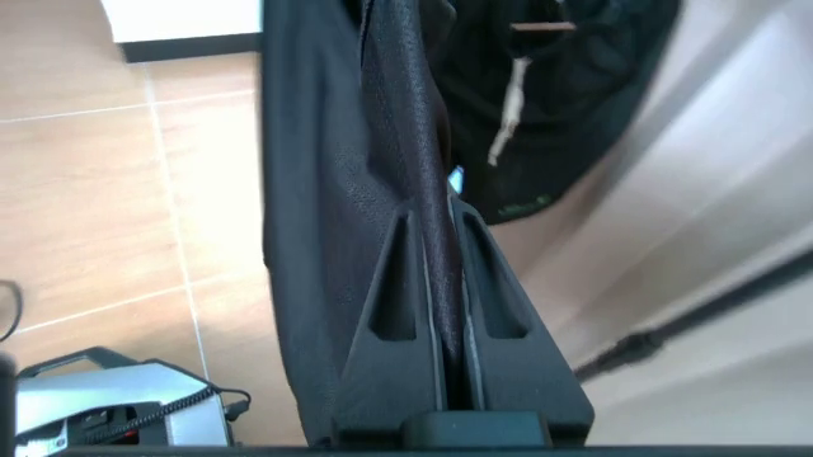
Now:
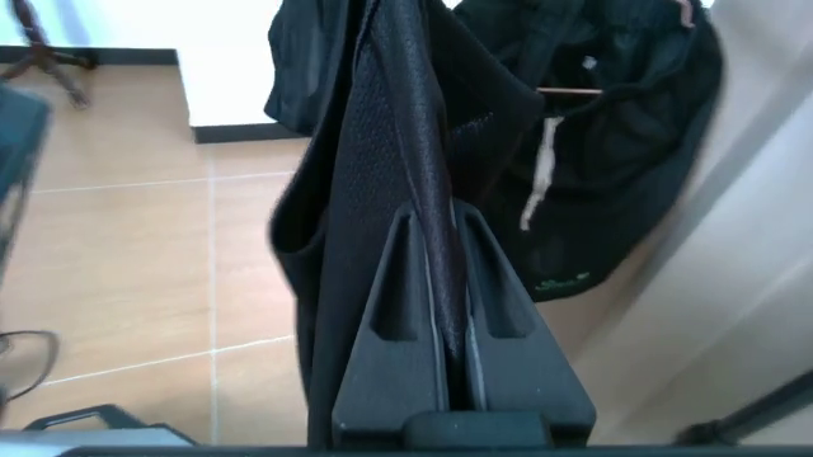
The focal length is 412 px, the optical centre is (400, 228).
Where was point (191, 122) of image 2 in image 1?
[115, 38]
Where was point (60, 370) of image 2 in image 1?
[31, 316]
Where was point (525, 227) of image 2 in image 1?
[492, 162]
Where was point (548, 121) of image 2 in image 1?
[517, 62]
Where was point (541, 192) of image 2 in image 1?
[509, 129]
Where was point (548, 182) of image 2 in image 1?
[516, 120]
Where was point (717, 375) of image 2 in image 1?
[650, 279]
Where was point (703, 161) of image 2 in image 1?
[656, 90]
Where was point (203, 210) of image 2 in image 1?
[149, 140]
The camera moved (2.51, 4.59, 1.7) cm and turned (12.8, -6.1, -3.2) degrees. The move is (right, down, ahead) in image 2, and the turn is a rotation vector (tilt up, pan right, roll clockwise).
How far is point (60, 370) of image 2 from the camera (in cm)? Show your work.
Match in image 1: (31, 316)
Lens distortion: small
Corrected for the turn = (31, 316) rotated by (-12.8, 6.1, 3.2) degrees = (76, 386)
Shift in x = 76 - 60 = 16 px
Pixels from centre = 76 - 400 = -324 px
Depth = (focal length × move right - pixels from centre × move ahead) / shift = (412 × 2.51 - (-324) × 1.7) / 16 = (1034.12 - (-550.8)) / 16 = 1584.92 / 16 = 99.1 cm
